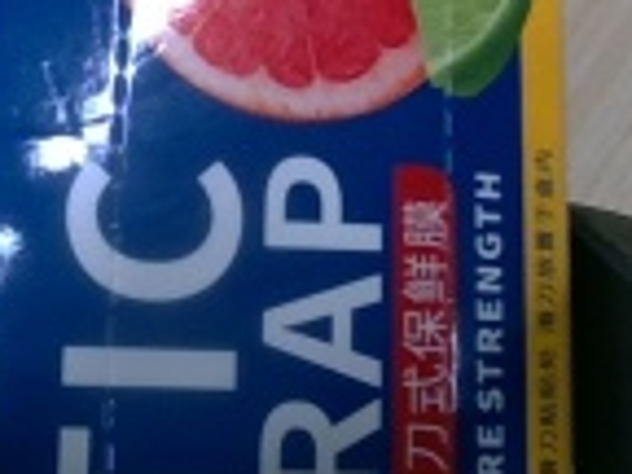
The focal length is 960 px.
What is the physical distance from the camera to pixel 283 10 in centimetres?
7.1

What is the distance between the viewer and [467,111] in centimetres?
7.2

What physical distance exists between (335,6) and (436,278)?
21 millimetres

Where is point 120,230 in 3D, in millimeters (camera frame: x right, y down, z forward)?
(-14, 0, 66)

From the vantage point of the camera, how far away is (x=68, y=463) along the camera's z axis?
63mm

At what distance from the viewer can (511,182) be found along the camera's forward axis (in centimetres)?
7.2

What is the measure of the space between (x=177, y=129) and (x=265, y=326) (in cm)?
1.5

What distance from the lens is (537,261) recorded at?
0.07 metres

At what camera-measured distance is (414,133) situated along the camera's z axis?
0.07 meters

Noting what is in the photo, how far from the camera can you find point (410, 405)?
68mm

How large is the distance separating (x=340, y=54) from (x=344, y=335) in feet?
0.07

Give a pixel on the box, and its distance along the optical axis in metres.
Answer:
(252, 15), 0.070 metres

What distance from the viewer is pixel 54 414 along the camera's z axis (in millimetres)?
63

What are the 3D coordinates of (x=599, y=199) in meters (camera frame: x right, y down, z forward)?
(0.041, -0.006, 0.148)
